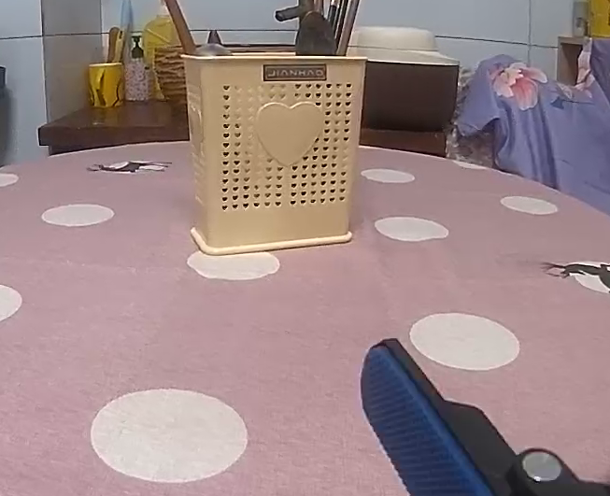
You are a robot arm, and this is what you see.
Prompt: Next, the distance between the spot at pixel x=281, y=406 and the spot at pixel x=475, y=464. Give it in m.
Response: 0.202 m.

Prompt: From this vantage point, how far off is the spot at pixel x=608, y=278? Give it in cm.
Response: 43.8 cm.

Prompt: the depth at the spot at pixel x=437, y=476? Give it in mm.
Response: 89 mm.

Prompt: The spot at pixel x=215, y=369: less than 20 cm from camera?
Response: No.

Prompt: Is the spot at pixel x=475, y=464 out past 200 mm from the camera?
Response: No.

